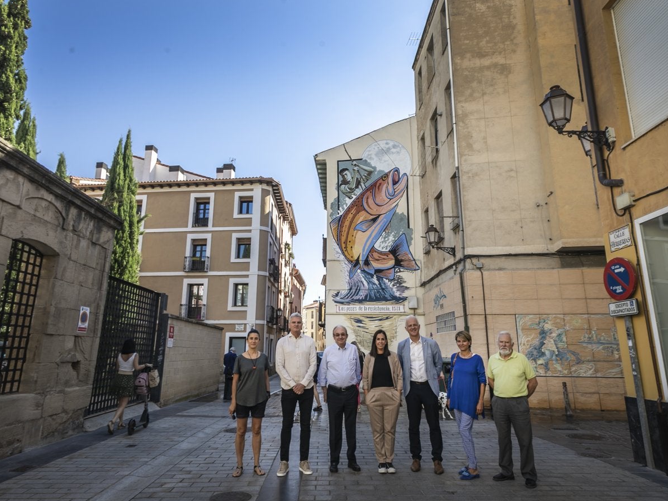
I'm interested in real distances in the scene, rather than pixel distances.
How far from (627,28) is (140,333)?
11.5 meters

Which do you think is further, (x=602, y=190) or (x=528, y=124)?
(x=528, y=124)

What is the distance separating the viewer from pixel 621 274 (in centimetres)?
621

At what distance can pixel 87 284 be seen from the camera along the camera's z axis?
772cm

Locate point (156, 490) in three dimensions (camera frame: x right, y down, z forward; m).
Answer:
(-1.89, 2.56, 4.51)

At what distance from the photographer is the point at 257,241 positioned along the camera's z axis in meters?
30.1

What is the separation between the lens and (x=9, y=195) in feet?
19.2

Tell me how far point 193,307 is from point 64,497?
26.1 m

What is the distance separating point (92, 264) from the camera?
7.89 m

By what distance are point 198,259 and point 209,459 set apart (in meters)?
25.4

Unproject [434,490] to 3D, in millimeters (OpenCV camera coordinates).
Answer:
(1098, 2624, 4670)

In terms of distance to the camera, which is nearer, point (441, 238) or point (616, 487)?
point (616, 487)

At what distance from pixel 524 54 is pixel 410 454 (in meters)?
12.6

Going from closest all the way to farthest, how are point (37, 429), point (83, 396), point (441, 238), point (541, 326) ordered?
point (37, 429) → point (83, 396) → point (541, 326) → point (441, 238)

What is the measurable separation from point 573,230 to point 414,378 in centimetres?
813

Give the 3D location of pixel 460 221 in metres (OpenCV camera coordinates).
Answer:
(3.80, -0.88, 12.81)

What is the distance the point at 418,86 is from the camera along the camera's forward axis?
19372 mm

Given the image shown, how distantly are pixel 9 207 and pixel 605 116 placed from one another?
357 inches

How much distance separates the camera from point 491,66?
13625mm

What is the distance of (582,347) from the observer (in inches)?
441

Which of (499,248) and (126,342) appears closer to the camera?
(126,342)

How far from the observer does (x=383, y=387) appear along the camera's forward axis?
18.3 feet

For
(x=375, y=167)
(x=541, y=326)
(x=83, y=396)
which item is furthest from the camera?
(x=375, y=167)
